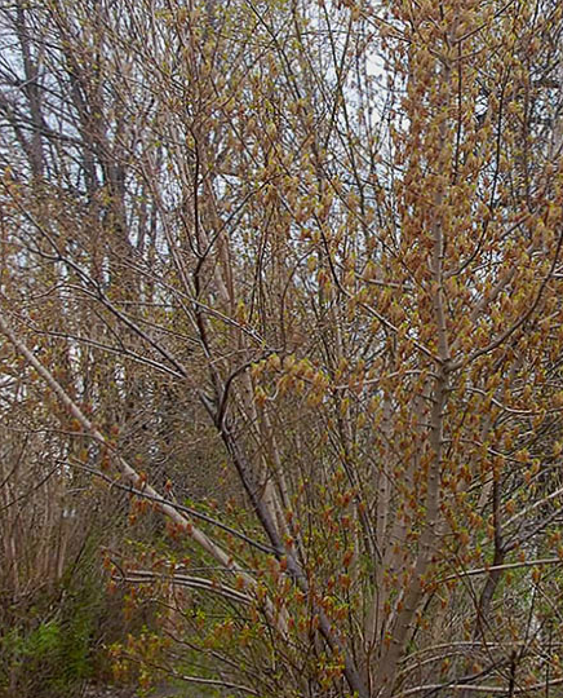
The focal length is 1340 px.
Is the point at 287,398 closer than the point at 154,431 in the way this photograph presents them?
Yes

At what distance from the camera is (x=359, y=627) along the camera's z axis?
24.3 ft

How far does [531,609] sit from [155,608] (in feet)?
7.04

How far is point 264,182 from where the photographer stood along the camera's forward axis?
6.57 metres

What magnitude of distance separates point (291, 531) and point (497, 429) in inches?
66.2

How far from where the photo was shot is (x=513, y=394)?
663 centimetres

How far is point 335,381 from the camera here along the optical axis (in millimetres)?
6428

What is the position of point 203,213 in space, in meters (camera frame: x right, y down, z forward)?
(-0.44, -0.75, 7.47)

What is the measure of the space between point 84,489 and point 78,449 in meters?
3.13

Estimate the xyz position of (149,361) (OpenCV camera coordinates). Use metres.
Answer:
(-0.72, 0.06, 7.46)

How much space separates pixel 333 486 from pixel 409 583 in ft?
2.43

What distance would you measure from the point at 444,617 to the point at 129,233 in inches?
133

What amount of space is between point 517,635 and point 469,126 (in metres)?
2.77

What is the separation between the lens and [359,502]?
732cm

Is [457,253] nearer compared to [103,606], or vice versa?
[457,253]

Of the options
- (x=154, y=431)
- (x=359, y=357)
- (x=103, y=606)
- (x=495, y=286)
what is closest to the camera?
(x=495, y=286)

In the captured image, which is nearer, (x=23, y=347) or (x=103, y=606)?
(x=23, y=347)

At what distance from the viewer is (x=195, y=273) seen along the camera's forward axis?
6861 millimetres

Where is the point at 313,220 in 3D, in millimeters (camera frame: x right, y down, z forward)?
(156, -635, 6631)

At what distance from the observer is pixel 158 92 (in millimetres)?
7462

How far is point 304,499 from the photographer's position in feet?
26.2

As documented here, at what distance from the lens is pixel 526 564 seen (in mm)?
6785

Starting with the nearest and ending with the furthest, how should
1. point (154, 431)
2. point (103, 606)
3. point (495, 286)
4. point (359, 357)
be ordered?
point (495, 286) → point (359, 357) → point (154, 431) → point (103, 606)
